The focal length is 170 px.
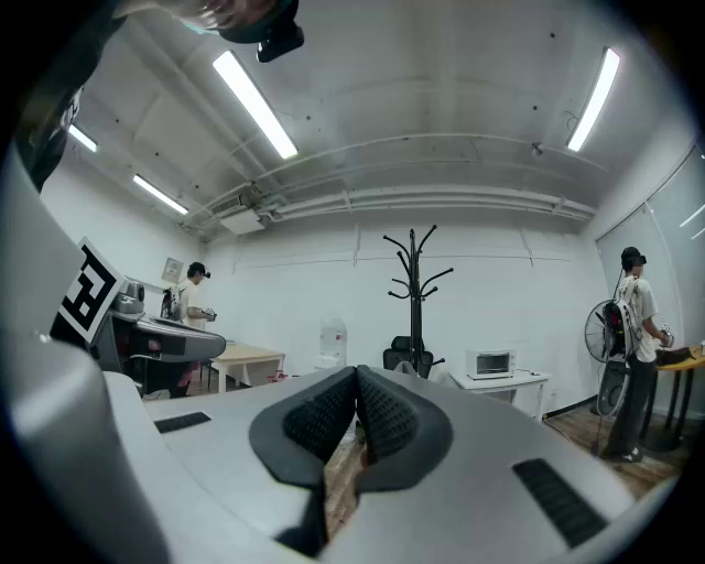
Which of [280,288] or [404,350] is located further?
[280,288]

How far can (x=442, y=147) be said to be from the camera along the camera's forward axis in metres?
2.012

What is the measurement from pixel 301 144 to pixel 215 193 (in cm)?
232.2

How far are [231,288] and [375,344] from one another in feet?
10.198

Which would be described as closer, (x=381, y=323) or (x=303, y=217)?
(x=381, y=323)

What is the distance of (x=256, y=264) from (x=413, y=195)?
3.016m

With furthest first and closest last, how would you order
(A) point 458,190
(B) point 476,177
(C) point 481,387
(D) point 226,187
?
(D) point 226,187, (B) point 476,177, (A) point 458,190, (C) point 481,387

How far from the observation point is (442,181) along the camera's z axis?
2.159 metres

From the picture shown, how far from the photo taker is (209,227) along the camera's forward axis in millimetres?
3431

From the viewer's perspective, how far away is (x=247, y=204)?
254.4 centimetres

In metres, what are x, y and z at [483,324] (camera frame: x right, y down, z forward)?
(1.564, 0.496, 1.730)

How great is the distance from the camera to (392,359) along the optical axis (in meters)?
1.744

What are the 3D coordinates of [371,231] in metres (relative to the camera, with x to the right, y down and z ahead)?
(0.252, -0.810, 2.518)

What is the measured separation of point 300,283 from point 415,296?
83.10 inches

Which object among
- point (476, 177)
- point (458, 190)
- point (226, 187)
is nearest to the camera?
point (458, 190)

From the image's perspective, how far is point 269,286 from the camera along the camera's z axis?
8.975 feet

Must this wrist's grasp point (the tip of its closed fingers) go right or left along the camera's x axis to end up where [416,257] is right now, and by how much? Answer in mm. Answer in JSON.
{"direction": "right", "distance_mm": 350}

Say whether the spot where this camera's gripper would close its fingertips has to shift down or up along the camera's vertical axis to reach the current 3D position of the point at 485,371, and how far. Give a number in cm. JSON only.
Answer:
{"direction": "down", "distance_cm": 75.7}

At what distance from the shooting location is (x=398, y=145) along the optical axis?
2108 mm

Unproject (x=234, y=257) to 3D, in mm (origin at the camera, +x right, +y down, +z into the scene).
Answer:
(-2790, -616, 3321)

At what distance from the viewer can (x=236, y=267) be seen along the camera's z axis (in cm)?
319.5

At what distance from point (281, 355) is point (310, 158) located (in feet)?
8.954

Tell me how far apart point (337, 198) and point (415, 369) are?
2137 millimetres

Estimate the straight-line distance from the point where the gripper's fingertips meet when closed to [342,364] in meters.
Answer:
2.099

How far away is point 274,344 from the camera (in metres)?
2.396

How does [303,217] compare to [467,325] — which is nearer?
[467,325]

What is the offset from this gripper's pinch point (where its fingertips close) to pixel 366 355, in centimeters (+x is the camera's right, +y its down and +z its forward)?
(14.3, 85.1, 191.1)
